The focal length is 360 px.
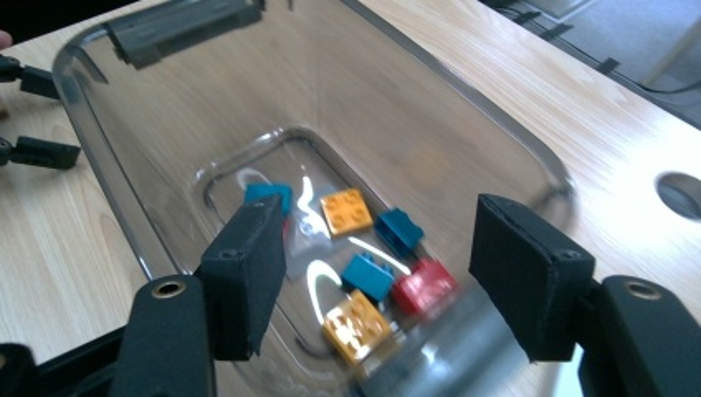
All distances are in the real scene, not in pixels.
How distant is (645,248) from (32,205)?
0.48 m

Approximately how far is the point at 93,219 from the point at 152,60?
5.55 inches

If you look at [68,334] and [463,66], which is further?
[463,66]

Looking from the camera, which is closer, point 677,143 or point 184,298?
point 184,298

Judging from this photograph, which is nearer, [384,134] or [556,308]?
[556,308]

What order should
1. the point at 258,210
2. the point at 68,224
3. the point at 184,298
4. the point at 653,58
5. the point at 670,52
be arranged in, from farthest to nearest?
the point at 653,58 → the point at 670,52 → the point at 68,224 → the point at 258,210 → the point at 184,298

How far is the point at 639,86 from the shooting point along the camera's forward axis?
1308mm

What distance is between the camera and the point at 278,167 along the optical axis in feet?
1.01

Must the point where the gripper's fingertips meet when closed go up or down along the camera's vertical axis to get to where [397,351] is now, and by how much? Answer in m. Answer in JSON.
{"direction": "down", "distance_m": 0.043}

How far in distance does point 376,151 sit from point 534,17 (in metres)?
1.63

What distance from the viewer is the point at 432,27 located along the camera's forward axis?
0.42 m

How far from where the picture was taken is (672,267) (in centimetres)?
26.9

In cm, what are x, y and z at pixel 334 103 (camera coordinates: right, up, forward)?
(-1.2, 7.7, 29.1)

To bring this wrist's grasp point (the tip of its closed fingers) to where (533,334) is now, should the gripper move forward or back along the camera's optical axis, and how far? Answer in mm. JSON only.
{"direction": "back", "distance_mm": 39}

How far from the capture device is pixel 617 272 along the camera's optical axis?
26.6 cm

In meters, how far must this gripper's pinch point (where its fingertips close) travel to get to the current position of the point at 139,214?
0.09

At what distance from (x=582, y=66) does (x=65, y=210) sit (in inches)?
20.18

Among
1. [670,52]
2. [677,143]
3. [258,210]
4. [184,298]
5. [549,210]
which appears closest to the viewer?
[184,298]

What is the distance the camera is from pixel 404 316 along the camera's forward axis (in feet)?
0.75

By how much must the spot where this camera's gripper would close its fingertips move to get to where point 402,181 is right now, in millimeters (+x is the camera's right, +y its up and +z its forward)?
(31, 19, 159)

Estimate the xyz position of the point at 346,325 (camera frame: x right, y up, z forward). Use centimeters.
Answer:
(-0.2, -7.8, 22.1)

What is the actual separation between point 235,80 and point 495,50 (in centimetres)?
28.8

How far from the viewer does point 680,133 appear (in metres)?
0.34

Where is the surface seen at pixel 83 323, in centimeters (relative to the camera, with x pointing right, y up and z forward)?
(-17.8, -8.4, 23.9)

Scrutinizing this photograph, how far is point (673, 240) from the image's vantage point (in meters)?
0.28

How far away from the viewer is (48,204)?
286 millimetres

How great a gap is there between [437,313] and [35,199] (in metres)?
0.33
